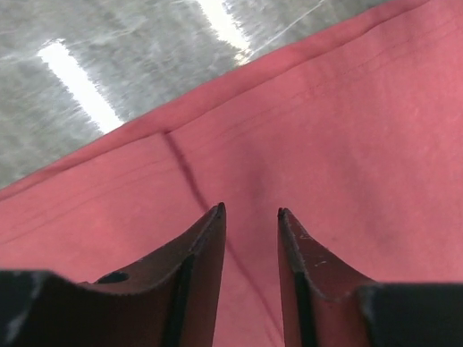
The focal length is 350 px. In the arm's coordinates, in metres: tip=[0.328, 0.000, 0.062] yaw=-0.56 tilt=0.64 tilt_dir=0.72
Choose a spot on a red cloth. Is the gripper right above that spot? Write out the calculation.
Red cloth: at (398, 126)
Where the gripper would land: (236, 180)
Gap right in the picture ≈ 0.094 m
Gap up in the picture ≈ 0.029 m
Picture right, in the arm's axes = (cos(yaw), sin(yaw)) = (cos(-0.56), sin(-0.56)) = (0.847, -0.531)
Picture up, in the arm's axes = (-sin(yaw), cos(yaw)) = (0.531, 0.847)
Move = gap right * picture right + gap up * picture up = 0.094 * (0.847, -0.531) + 0.029 * (0.531, 0.847) = (0.095, -0.025) m
Goal = tip + move = (0.328, 0.000) + (0.095, -0.025) = (0.423, -0.025) m
Distance to move = sqrt(0.095^2 + (-0.025)^2) = 0.098 m
Lined up (within 0.02 m)? 0.098 >= 0.02, so no
